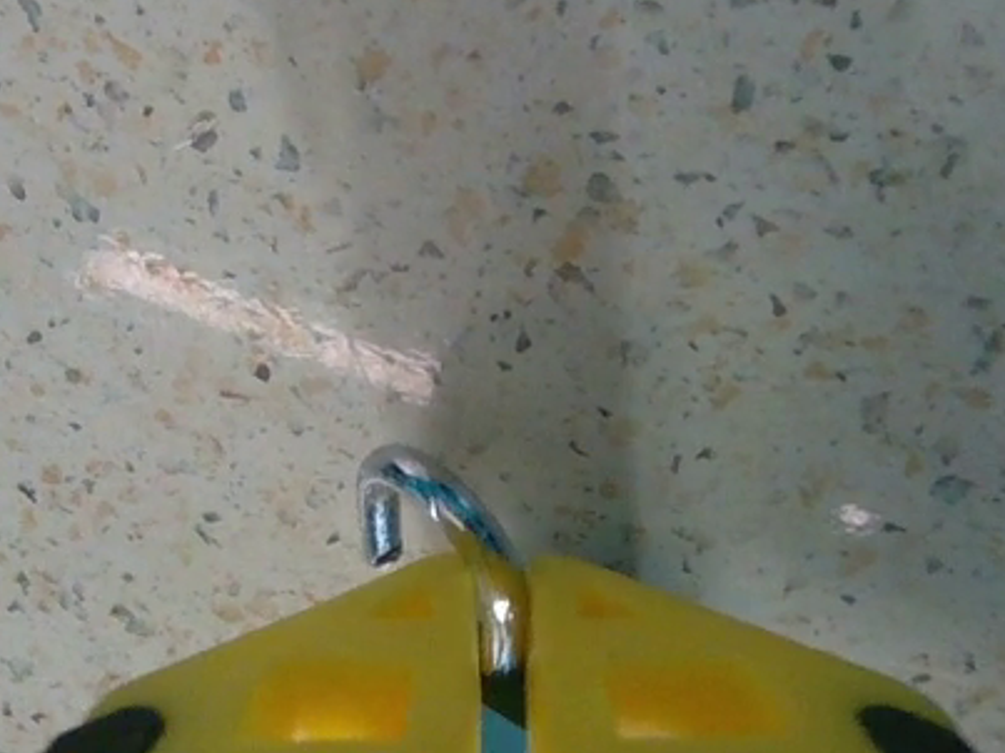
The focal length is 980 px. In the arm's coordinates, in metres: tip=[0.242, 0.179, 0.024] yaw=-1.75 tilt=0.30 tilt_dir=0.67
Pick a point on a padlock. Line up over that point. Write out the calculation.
Padlock: at (442, 512)
Where the gripper would land: (536, 515)
Error right in the picture ≈ -0.008 m
Error up in the picture ≈ 0.005 m
Picture right, in the arm's axes = (cos(yaw), sin(yaw)) = (cos(-1.75), sin(-1.75)) = (-0.178, -0.984)
Picture up, in the arm's axes = (-sin(yaw), cos(yaw)) = (0.984, -0.178)
Move = error right × picture right + error up × picture up = -0.008 × (-0.178, -0.984) + 0.005 × (0.984, -0.178) = (0.006, 0.007) m
Goal = tip + move = (0.242, 0.179) + (0.006, 0.007) = (0.248, 0.186) m
Length of the move = √(0.006² + 0.007²) = 0.009 m
Lined up already (within 0.02 m)? 0.009 < 0.02, so yes
